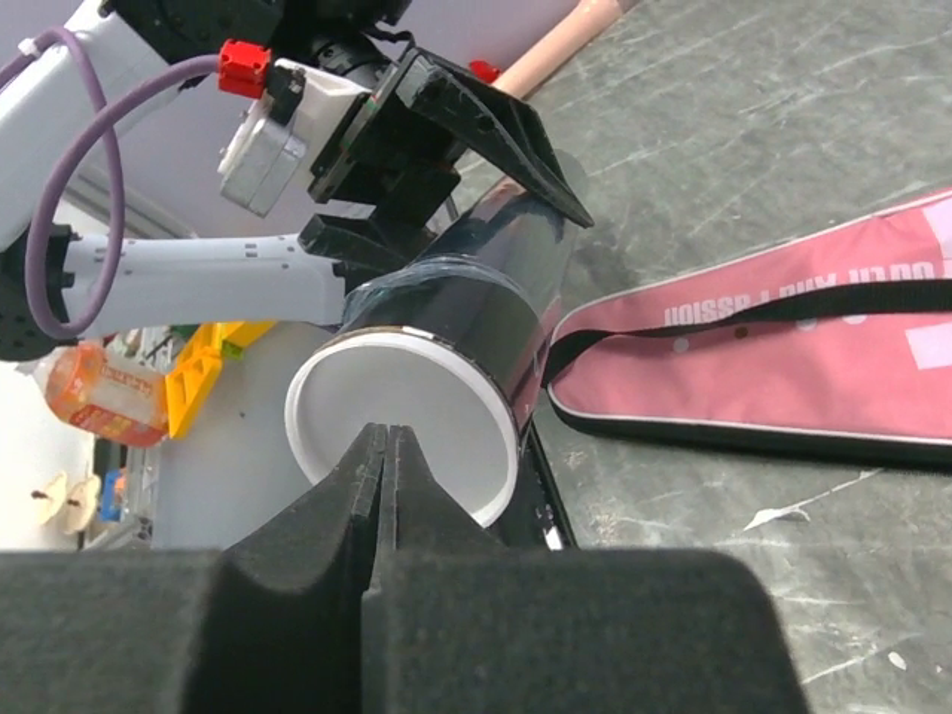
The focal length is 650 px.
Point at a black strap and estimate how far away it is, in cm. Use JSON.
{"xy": [911, 296], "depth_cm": 35.4}
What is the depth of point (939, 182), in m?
0.39
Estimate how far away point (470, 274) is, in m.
0.22
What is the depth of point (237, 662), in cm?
3.9
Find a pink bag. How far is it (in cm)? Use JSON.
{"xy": [835, 348], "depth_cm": 37.2}
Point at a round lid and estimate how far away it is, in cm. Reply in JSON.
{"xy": [384, 378], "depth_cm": 17.1}
